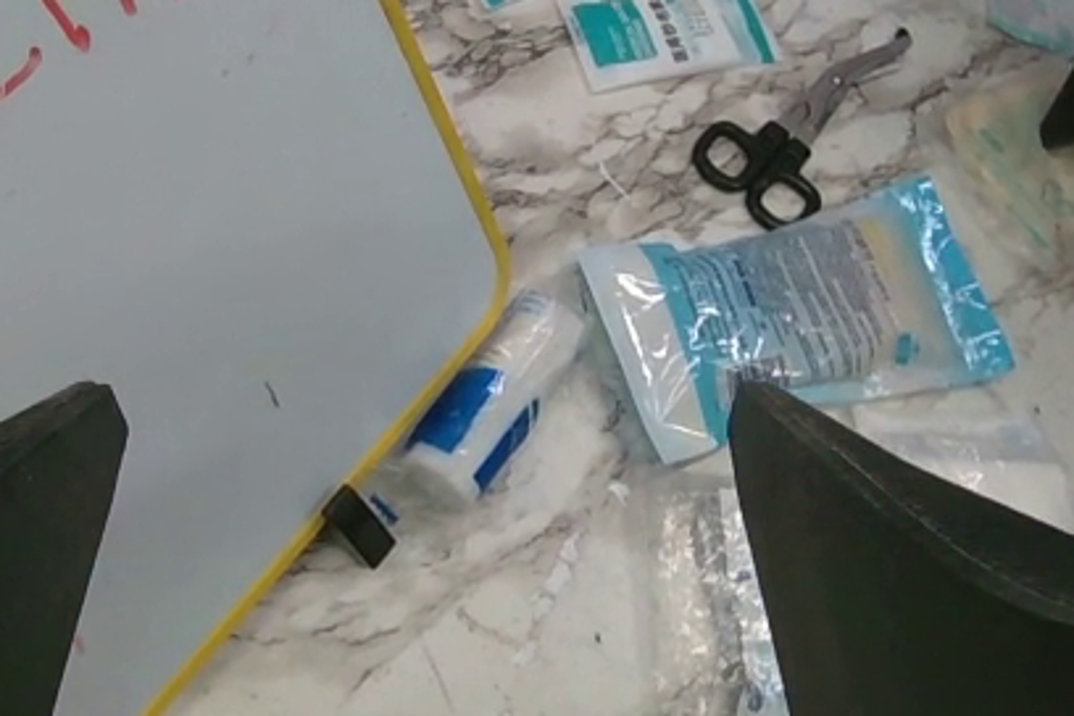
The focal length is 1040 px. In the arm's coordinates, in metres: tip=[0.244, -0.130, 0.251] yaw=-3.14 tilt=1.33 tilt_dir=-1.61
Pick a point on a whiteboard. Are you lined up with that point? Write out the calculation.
Whiteboard: at (27, 90)
Where the gripper would land if lowered vertically: (336, 625)
Error right in the image ≈ -0.086 m
Error up in the image ≈ 0.095 m
Image right, in the arm's axes = (cos(yaw), sin(yaw)) = (cos(-3.14), sin(-3.14)) = (-1.000, -0.002)
Image up, in the arm's axes = (-sin(yaw), cos(yaw)) = (0.002, -1.000)
Move = error right * image right + error up * image up = -0.086 * (-1.000, -0.002) + 0.095 * (0.002, -1.000) = (0.086, -0.095) m
New position = tip + move = (0.244, -0.130) + (0.086, -0.095) = (0.330, -0.225) m
Distance to move = sqrt(0.086^2 + (-0.095)^2) = 0.128 m
Lined up (within 0.02 m)? 0.128 >= 0.02, so no
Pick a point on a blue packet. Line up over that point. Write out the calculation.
Blue packet: at (851, 304)
Where the gripper would land if lowered vertically: (336, 625)
Error right in the image ≈ 0.203 m
Error up in the image ≈ 0.128 m
Image right, in the arm's axes = (cos(yaw), sin(yaw)) = (cos(-3.14), sin(-3.14)) = (-1.000, -0.002)
Image up, in the arm's axes = (-sin(yaw), cos(yaw)) = (0.002, -1.000)
Move = error right * image right + error up * image up = 0.203 * (-1.000, -0.002) + 0.128 * (0.002, -1.000) = (-0.203, -0.128) m
New position = tip + move = (0.244, -0.130) + (-0.203, -0.128) = (0.041, -0.258) m
Distance to move = sqrt((-0.203)^2 + (-0.128)^2) = 0.240 m
Lined up already (within 0.02 m)? 0.240 >= 0.02, so no
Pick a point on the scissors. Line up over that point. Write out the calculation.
Scissors: at (775, 151)
Where the gripper would land if lowered vertically: (336, 625)
Error right in the image ≈ 0.185 m
Error up in the image ≈ 0.208 m
Image right, in the arm's axes = (cos(yaw), sin(yaw)) = (cos(-3.14), sin(-3.14)) = (-1.000, -0.002)
Image up, in the arm's axes = (-sin(yaw), cos(yaw)) = (0.002, -1.000)
Move = error right * image right + error up * image up = 0.185 * (-1.000, -0.002) + 0.208 * (0.002, -1.000) = (-0.185, -0.208) m
New position = tip + move = (0.244, -0.130) + (-0.185, -0.208) = (0.059, -0.338) m
Distance to move = sqrt((-0.185)^2 + (-0.208)^2) = 0.278 m
Lined up already (within 0.02 m)? 0.278 >= 0.02, so no
